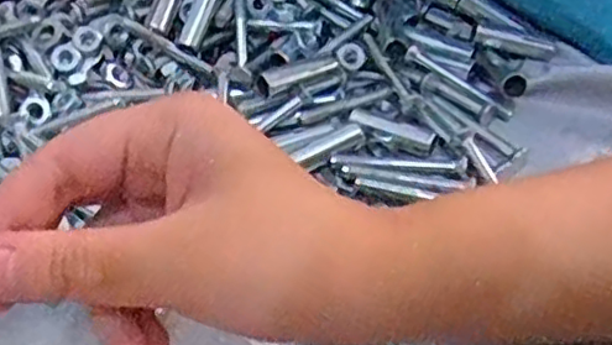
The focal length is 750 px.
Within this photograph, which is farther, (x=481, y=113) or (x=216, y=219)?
(x=481, y=113)

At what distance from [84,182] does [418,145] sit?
6.60 inches

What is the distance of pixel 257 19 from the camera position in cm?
37.0

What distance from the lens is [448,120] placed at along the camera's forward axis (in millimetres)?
340

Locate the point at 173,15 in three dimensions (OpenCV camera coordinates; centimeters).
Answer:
(-6.4, -7.6, 36.9)

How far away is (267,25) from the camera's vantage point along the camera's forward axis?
368 millimetres

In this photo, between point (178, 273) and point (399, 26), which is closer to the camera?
point (178, 273)

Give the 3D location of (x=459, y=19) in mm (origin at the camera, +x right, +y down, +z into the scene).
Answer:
(76, -76, 373)

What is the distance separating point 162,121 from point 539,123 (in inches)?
7.92

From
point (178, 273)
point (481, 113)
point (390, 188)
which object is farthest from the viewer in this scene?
point (481, 113)

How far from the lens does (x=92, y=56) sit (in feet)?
1.21

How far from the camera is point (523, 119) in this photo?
34.1 centimetres

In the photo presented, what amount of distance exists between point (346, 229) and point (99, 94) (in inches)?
7.21

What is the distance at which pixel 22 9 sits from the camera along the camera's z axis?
37.2 cm

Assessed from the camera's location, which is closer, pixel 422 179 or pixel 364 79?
pixel 422 179

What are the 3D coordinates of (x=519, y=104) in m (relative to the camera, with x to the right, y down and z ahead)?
(0.099, -0.031, 0.344)

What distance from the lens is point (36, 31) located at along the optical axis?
0.37 m

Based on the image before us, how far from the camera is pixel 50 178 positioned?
0.20m

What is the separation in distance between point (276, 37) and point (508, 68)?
114 millimetres

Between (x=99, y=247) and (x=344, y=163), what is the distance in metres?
0.15

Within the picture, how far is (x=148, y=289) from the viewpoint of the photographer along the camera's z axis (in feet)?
0.61

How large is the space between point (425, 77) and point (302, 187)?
15.8cm

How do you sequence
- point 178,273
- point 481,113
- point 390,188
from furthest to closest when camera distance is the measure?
point 481,113, point 390,188, point 178,273
